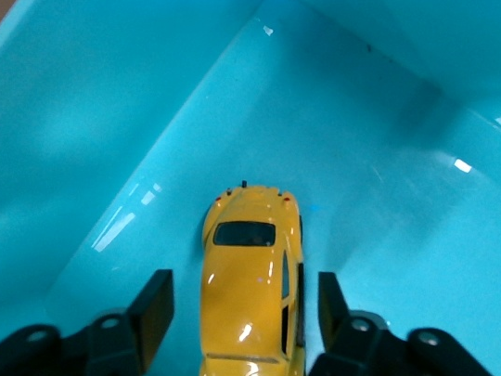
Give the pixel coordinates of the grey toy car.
not in view
